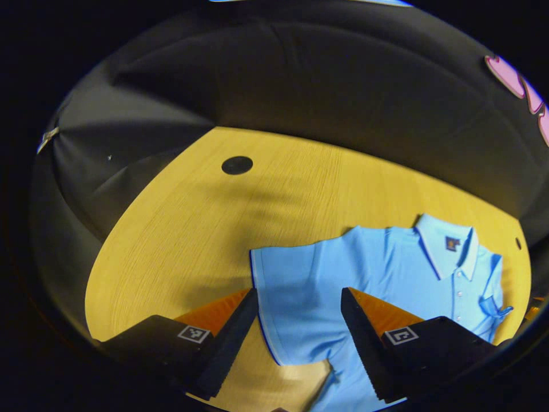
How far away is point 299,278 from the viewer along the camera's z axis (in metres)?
0.186

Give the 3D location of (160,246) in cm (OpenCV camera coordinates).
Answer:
(-16.2, 6.1, 21.6)

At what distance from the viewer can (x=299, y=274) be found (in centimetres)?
18.9

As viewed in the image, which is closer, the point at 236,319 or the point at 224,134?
the point at 236,319

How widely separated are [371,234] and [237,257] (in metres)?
0.173

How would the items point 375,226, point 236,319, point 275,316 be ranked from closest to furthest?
1. point 236,319
2. point 275,316
3. point 375,226

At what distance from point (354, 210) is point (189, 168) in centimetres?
29.0

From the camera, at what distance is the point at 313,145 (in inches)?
13.13

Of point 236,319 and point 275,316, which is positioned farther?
point 275,316

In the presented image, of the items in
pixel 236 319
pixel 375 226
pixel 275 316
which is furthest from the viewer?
pixel 375 226

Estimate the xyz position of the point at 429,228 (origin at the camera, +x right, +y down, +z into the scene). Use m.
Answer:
(0.240, 0.040, 0.209)

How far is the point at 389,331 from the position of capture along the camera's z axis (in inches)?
2.18

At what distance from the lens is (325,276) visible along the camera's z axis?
0.607 feet

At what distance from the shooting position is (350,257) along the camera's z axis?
19.6 centimetres

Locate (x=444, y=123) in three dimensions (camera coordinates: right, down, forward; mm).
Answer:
(267, -160, 168)

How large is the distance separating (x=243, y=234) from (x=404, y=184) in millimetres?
297

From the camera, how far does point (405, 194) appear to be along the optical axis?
0.863 ft

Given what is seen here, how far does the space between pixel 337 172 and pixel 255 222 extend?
0.167 metres

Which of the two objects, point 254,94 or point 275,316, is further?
point 254,94

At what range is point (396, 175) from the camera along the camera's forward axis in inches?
11.40

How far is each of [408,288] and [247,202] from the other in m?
0.251

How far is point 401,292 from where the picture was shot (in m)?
0.154

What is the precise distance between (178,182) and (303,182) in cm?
21.1
